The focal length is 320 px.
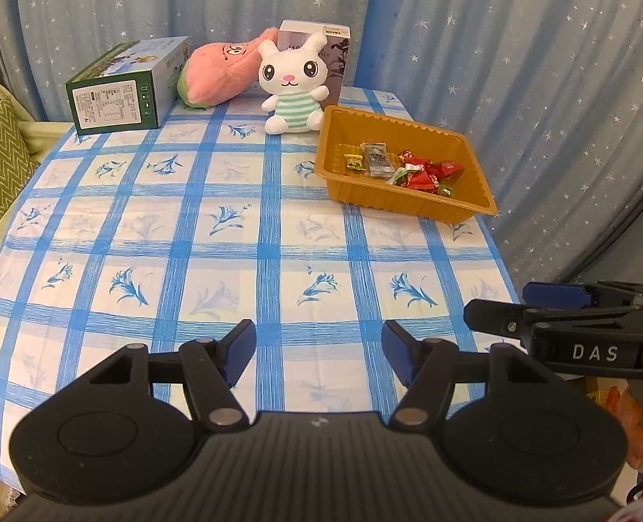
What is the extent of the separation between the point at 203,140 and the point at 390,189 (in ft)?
1.143

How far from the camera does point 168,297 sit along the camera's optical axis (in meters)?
0.342

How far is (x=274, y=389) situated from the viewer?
0.995 feet

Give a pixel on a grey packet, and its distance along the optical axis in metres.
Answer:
[376,159], 0.508 metres

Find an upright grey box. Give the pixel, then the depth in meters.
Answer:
(337,60), 0.520 meters

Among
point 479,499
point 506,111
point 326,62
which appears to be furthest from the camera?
point 506,111

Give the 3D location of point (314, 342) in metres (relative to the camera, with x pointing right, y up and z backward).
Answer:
(-0.007, -0.090, -0.340)

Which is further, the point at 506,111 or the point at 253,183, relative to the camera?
the point at 506,111

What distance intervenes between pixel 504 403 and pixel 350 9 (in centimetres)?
81.3

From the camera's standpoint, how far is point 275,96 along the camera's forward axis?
514 mm

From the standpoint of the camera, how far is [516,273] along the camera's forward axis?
4.108 ft

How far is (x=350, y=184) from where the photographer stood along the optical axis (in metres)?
0.419

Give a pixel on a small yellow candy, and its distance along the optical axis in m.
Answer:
(353, 162), 0.510 m

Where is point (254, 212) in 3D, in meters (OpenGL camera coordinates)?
(-0.094, 0.068, -0.437)

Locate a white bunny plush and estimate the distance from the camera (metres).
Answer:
[293,86], 0.487 metres

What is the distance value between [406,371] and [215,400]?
65 millimetres

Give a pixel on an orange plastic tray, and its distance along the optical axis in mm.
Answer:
[475, 192], 462 mm

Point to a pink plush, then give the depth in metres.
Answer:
(221, 71), 0.517 metres

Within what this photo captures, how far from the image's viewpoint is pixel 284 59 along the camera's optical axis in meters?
0.467

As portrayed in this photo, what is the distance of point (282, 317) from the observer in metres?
0.352

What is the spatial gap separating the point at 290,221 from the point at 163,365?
0.364 metres

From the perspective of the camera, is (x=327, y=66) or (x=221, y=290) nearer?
(x=221, y=290)

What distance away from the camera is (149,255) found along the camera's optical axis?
368 mm
